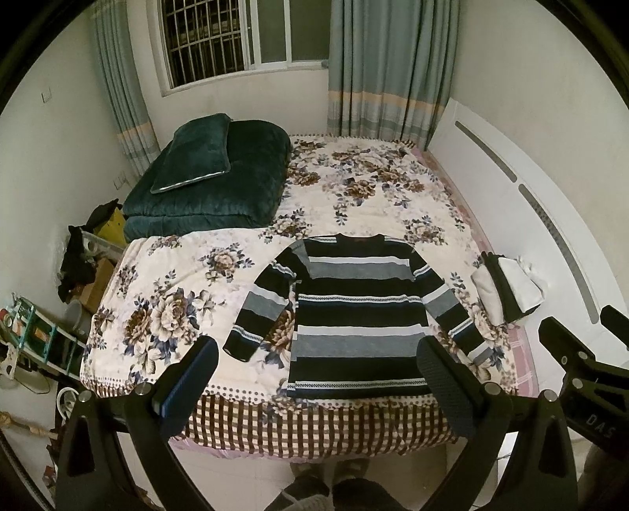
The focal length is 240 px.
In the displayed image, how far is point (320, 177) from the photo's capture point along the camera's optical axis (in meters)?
1.141

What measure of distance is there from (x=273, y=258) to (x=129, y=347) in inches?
25.44

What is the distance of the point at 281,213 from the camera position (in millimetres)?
1008

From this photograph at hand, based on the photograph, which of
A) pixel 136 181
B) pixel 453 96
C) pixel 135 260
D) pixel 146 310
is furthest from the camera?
pixel 136 181

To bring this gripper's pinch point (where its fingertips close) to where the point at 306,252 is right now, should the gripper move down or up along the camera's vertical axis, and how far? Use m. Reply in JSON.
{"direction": "up", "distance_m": 0.085}

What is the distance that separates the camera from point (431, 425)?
50.9 cm

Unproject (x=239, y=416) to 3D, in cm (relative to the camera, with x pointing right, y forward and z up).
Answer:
(-21.0, 53.9, -41.0)

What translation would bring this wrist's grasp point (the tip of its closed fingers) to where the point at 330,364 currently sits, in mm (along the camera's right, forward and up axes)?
(39, 499, -239)

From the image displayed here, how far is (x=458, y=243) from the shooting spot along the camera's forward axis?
899 millimetres

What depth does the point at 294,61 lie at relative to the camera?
1.227 m

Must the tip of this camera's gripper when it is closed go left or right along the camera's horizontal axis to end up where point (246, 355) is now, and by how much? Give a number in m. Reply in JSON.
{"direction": "left", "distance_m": 0.200}

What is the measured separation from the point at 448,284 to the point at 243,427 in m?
0.824

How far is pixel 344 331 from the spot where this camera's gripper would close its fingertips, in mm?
589

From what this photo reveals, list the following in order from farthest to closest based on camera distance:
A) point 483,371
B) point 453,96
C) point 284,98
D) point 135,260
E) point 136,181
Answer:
point 136,181
point 284,98
point 453,96
point 135,260
point 483,371

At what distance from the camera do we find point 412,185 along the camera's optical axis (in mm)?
1121

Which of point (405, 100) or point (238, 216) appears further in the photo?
point (405, 100)

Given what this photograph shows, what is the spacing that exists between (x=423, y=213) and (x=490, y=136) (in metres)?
0.623

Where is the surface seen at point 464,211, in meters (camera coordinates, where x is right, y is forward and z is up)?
(0.765, 1.056, 0.284)

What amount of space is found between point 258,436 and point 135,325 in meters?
0.589

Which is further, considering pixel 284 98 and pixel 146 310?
pixel 284 98

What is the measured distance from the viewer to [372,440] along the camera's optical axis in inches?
19.71

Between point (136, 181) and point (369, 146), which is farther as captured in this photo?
point (136, 181)

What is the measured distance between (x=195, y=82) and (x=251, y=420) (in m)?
2.064

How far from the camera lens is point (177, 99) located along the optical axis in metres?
1.283

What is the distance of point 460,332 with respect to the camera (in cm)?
67.7

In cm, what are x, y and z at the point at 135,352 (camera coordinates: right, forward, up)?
(-62.7, 61.9, -29.6)

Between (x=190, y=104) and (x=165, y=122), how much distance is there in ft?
0.934
